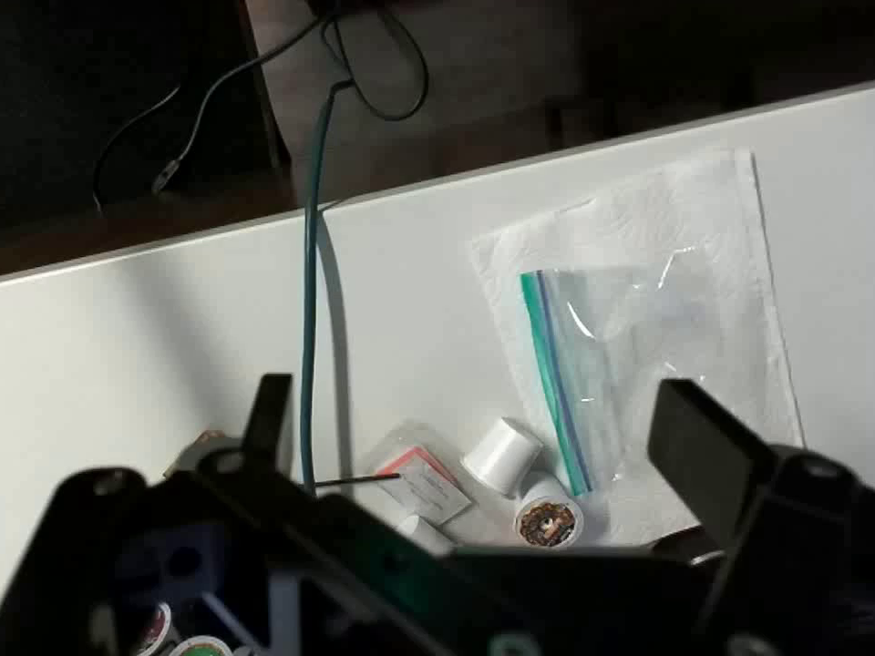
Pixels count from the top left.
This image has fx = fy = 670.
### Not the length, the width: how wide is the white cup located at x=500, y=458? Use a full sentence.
A gripper closing on the white cup located at x=500, y=458 needs an opening of about 5.0 cm.

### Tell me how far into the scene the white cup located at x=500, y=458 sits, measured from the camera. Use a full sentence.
Seen from the camera, the white cup located at x=500, y=458 lies at a depth of 48.7 cm.

